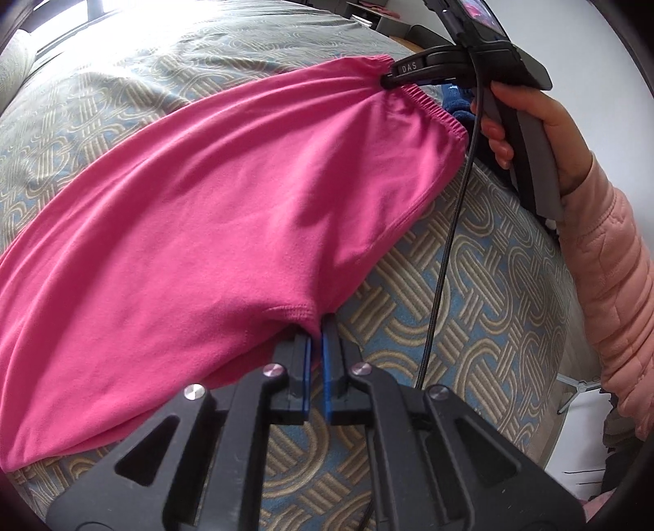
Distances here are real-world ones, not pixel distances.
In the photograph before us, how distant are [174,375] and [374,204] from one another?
0.148m

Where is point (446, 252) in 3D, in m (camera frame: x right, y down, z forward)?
(0.095, -0.007, 0.169)

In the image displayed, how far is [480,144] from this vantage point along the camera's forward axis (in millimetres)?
236

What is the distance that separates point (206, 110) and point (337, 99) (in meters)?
0.116

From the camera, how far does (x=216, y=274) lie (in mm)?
112

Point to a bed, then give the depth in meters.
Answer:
[470,294], 0.163 meters

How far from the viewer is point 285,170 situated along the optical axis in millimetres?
148

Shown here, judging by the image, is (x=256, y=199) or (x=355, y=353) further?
(x=256, y=199)

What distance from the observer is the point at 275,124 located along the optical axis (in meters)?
0.166

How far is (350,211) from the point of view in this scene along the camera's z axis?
0.486 ft

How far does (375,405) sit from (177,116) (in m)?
0.220

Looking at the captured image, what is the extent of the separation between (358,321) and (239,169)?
0.116m

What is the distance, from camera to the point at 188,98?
172 mm

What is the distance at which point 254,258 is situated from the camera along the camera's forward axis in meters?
0.117

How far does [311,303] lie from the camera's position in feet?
0.343

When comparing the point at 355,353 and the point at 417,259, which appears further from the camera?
the point at 417,259

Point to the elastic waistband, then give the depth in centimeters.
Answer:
(433, 110), 21.3 centimeters

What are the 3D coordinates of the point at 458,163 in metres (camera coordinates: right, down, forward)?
(0.136, -0.094, 0.202)
